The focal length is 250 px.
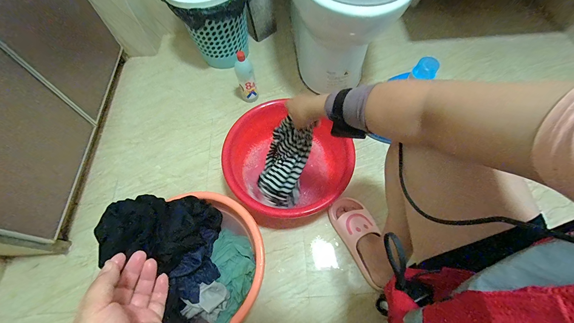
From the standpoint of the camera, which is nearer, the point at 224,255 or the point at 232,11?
the point at 224,255

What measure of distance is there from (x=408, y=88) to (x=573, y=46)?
1131 millimetres

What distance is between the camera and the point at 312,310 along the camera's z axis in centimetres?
64.0

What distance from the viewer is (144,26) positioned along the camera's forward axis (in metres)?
0.94

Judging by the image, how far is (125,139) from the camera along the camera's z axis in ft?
2.86

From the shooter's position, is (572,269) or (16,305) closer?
(572,269)

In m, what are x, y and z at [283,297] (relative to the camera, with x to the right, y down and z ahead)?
(-0.009, 0.356, 0.652)

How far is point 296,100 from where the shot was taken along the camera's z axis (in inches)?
21.14

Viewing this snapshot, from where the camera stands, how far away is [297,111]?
54.7cm

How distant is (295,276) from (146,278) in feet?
1.47

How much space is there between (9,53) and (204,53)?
0.51m

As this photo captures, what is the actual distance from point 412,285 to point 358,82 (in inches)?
30.04

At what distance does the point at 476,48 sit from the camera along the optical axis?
97.7cm

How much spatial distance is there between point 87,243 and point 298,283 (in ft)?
2.02

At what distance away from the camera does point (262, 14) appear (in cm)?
99.1

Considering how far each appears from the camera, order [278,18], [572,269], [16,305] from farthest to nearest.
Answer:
[278,18] > [16,305] > [572,269]

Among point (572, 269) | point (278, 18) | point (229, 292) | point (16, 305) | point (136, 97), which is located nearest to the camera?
point (572, 269)

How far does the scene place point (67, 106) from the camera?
2.366ft

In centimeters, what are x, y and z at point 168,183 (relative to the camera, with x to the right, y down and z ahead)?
(-37.8, 7.1, 79.8)

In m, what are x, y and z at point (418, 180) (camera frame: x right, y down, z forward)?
(0.216, 0.032, 0.411)

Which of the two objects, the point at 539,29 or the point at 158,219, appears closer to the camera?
the point at 158,219

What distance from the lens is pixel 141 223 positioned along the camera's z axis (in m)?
0.56

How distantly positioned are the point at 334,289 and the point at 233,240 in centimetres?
29.9
